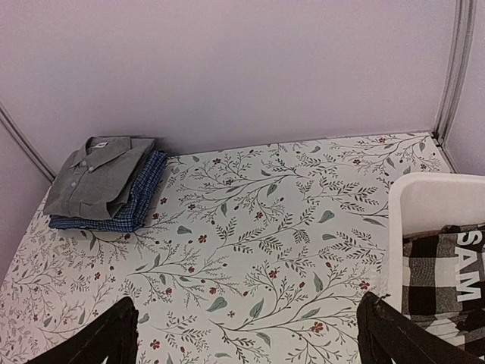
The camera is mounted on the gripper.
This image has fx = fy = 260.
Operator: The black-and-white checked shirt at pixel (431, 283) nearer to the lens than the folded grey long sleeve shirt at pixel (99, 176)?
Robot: yep
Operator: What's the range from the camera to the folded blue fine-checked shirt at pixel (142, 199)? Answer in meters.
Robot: 0.485 m
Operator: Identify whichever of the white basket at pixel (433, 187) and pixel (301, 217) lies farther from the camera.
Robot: pixel (301, 217)
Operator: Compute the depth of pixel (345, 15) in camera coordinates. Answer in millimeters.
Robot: 357 mm
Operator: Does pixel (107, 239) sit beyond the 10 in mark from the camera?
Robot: yep
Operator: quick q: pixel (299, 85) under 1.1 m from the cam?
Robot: yep
